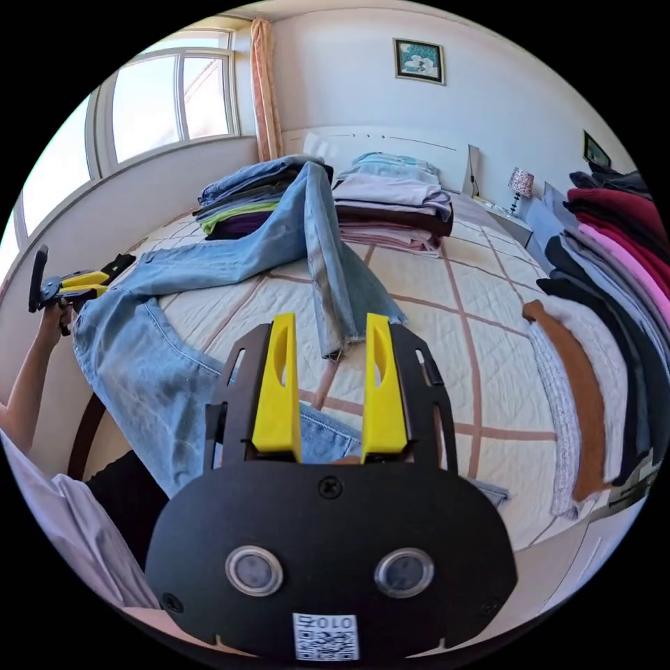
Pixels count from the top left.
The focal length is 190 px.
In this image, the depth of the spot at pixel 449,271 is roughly 38.8 cm.
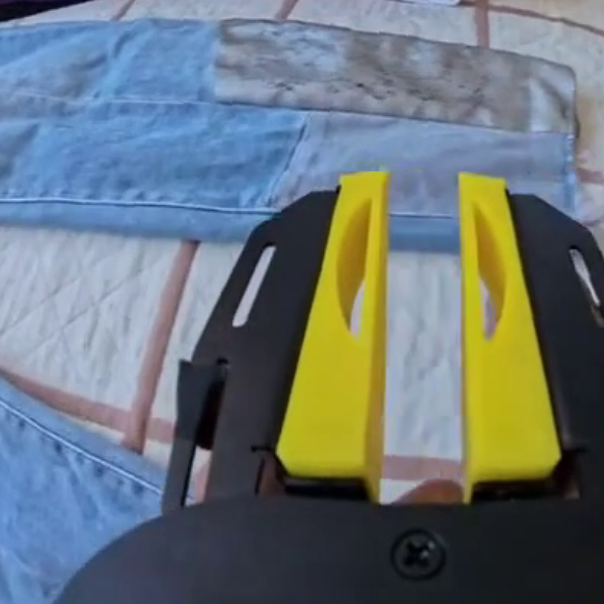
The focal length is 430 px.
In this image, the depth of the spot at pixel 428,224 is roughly 24.6 cm.
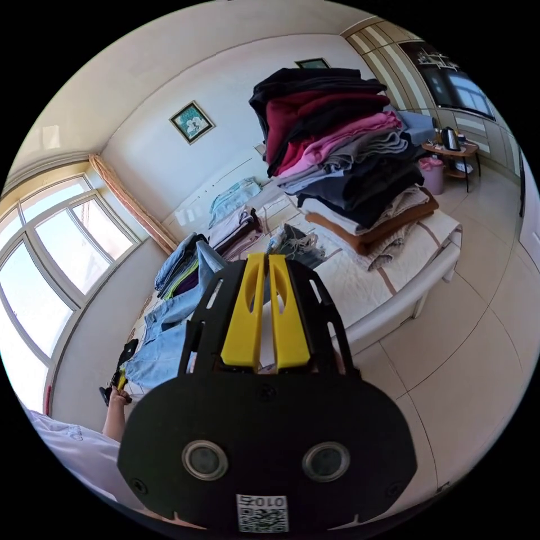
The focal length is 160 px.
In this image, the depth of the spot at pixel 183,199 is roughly 213.5 cm.
